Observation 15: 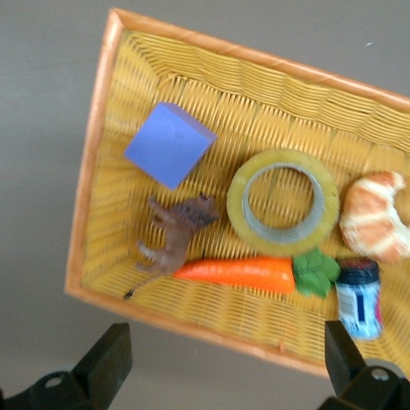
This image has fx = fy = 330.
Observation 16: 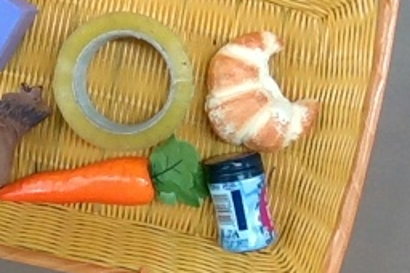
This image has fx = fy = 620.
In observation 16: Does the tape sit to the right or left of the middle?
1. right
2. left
2. left
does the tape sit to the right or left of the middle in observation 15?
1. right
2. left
1. right
